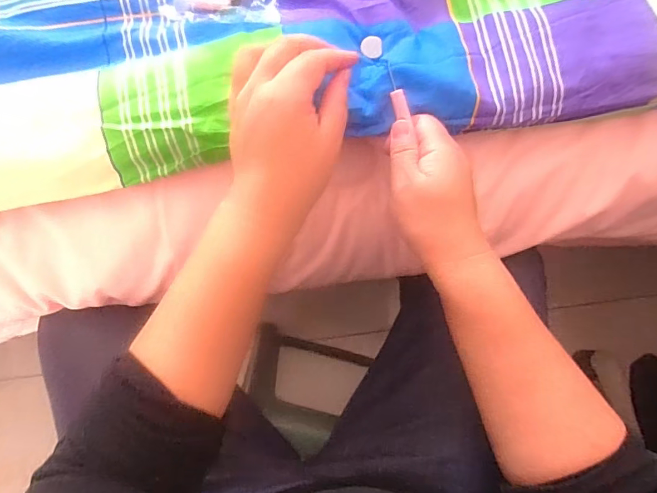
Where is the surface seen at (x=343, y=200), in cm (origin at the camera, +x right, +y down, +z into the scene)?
(1.3, -4.5, 43.1)

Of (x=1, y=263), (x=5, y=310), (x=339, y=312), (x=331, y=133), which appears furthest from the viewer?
(x=339, y=312)

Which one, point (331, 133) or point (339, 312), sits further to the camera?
point (339, 312)

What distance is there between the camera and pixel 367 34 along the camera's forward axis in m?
0.366

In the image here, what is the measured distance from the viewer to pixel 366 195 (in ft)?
1.398

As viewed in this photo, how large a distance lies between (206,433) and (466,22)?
1.322ft

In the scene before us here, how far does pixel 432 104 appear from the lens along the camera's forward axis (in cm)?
36.0

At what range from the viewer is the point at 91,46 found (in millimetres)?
372

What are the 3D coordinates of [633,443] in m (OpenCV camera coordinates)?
(0.197, 0.127, 0.310)

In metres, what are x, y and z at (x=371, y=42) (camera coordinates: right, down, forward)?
(0.035, -0.171, 0.366)

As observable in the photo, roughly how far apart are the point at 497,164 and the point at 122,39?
35.7cm

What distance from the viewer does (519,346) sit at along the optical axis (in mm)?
309

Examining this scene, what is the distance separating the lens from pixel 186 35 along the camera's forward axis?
367mm

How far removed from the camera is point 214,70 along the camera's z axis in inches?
13.61

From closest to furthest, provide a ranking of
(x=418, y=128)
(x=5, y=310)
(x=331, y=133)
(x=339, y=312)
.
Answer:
(x=331, y=133)
(x=418, y=128)
(x=5, y=310)
(x=339, y=312)

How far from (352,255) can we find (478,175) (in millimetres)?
144

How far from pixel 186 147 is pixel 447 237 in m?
0.219

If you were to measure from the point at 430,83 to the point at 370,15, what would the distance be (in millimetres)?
82

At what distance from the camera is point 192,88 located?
34.4 cm

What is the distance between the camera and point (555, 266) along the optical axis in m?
1.026

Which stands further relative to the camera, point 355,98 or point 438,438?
point 438,438

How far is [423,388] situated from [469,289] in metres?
0.193
